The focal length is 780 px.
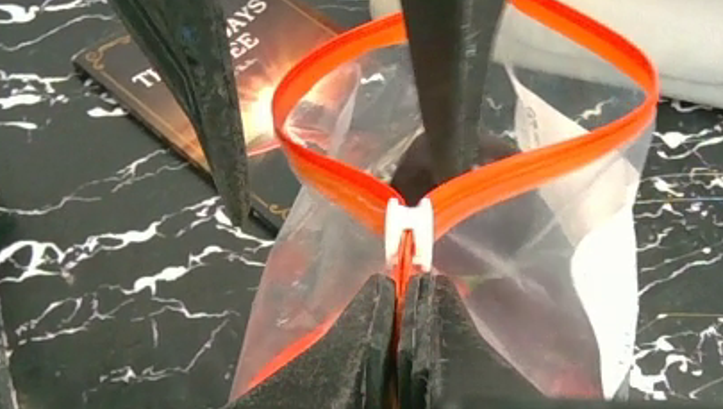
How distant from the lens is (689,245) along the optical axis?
1.595ft

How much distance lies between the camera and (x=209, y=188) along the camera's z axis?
494mm

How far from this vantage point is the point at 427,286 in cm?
13.8

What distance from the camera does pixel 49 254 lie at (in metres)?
0.461

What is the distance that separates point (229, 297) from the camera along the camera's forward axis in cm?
45.0

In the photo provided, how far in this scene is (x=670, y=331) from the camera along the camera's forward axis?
0.448 m

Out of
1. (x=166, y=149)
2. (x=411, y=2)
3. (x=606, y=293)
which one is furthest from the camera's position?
(x=166, y=149)

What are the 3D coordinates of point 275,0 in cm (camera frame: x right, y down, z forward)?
(-6.2, -15.1, 58.2)

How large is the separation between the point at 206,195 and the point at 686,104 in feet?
1.171

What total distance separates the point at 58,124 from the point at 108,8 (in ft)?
0.384

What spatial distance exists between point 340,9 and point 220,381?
1.024 ft

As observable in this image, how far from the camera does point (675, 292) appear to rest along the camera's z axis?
0.464 metres

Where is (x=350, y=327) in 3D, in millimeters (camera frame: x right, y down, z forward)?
(-1, 18, 116)

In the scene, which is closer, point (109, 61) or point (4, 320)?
point (4, 320)

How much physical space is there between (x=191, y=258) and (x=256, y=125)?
100 mm

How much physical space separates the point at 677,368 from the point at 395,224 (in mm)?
333

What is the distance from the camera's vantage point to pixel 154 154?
510mm

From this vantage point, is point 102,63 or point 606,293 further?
point 102,63

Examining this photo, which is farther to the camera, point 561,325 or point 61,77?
point 61,77

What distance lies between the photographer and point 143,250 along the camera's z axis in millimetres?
465

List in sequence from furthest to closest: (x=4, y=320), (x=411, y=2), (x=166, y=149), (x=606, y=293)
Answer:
(x=166, y=149)
(x=4, y=320)
(x=606, y=293)
(x=411, y=2)

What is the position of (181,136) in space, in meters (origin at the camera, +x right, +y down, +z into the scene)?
(-0.113, -0.043, 0.508)

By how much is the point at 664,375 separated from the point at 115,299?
12.36 inches
